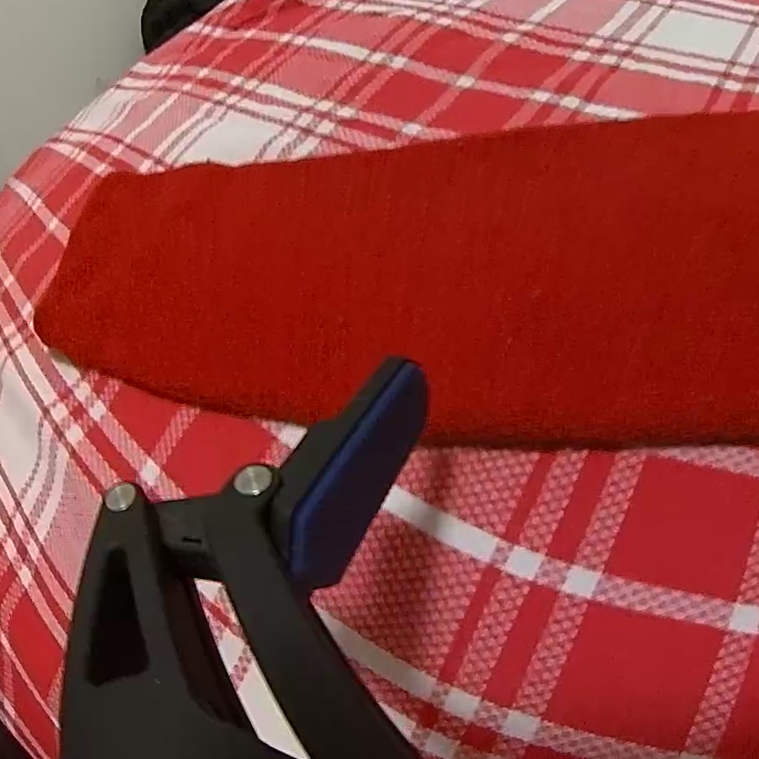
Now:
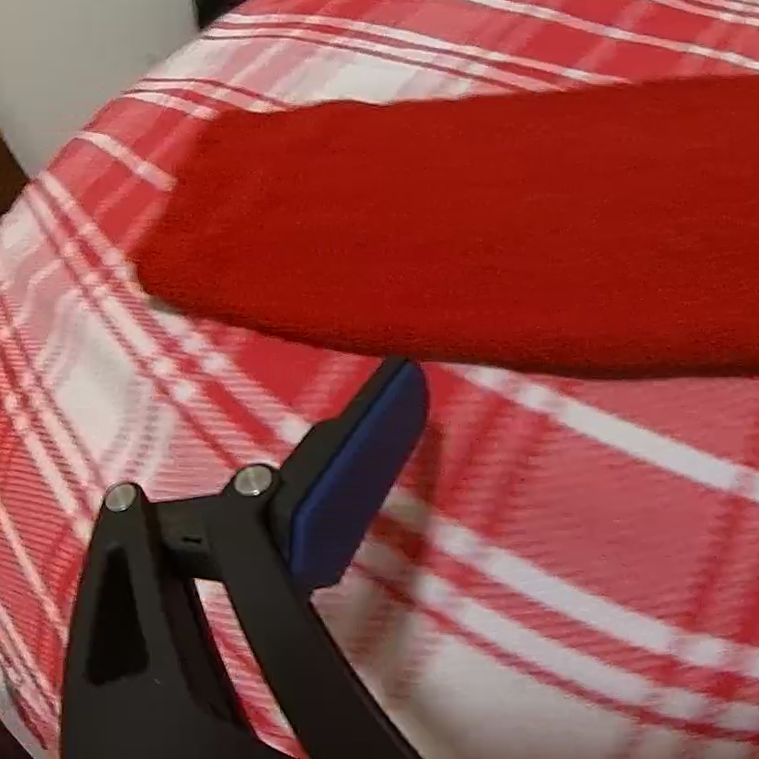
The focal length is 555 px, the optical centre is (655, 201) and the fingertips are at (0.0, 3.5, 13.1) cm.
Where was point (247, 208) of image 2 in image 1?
[129, 269]
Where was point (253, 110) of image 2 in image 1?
[138, 171]
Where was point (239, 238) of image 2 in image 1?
[116, 298]
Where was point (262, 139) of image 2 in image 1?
[142, 200]
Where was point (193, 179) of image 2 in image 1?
[83, 240]
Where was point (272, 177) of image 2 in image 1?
[143, 239]
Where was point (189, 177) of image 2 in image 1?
[80, 237]
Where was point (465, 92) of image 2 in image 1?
[310, 153]
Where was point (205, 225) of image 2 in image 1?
[93, 284]
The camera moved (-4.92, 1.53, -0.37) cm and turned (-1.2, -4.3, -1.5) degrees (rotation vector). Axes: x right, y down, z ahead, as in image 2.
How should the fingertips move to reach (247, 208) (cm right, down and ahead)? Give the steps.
In image 1: (129, 269)
Lens distortion: too large to triangulate
Estimated depth: about 15.3 cm
Right of the camera: about -14.0 cm
Down from the camera: about 0.2 cm
From the fingertips = (right, down, depth) - fingertips = (-14.0, 0.2, 15.3) - (0.0, 3.5, 13.1) = (-14.0, -3.3, 2.2) cm
Between the fingers? no
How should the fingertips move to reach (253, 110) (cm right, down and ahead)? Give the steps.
In image 1: (138, 171)
Lens distortion: too large to triangulate
Estimated depth: about 19.2 cm
Right of the camera: about -17.4 cm
Down from the camera: about -3.9 cm
From the fingertips = (right, down, depth) - fingertips = (-17.4, -3.9, 19.2) - (0.0, 3.5, 13.1) = (-17.4, -7.4, 6.1) cm
Between the fingers? no
